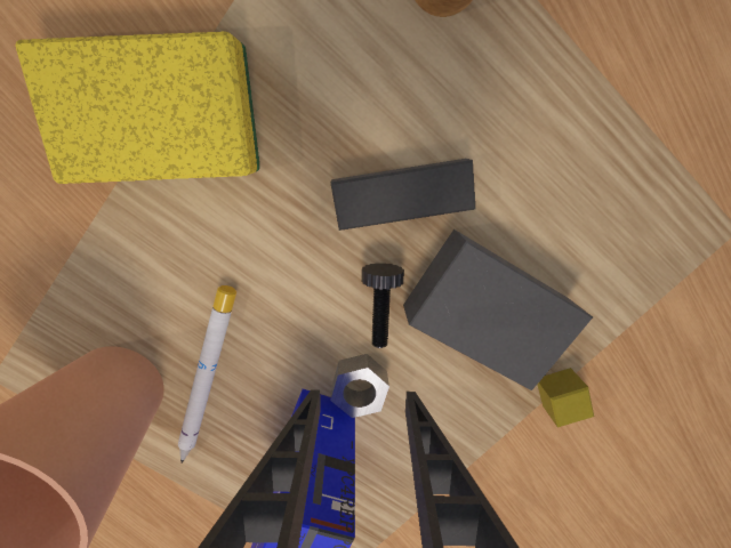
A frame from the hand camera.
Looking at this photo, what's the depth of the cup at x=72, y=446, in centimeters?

17.4 centimeters

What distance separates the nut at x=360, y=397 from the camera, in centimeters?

25.7 centimeters

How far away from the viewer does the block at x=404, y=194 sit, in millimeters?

207 millimeters

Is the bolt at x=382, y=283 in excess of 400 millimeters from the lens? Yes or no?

no

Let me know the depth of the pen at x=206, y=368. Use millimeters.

244 millimeters

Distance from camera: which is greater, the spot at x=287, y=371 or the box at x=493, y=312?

the spot at x=287, y=371

